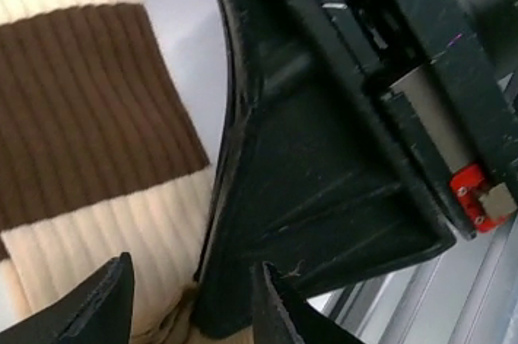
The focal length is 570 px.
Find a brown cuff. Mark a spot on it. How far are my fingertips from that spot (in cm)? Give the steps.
Where the fingertips would meet: pixel (191, 272), depth ~ 14.9 cm
Brown cuff: pixel (59, 102), depth ~ 19.3 cm
Forward = object depth - fingertip depth = 19.3 - 14.9 = 4.4 cm
Right of the fingertips ~ -4.6 cm
Down from the fingertips ~ -5.2 cm
Distance = sqrt(forward**2 + right**2 + down**2) = sqrt(4.4**2 + (-4.6)**2 + (-5.2)**2) = 8.2 cm
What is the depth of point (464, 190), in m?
0.139
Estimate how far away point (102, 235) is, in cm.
18.7
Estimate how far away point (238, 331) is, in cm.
17.8
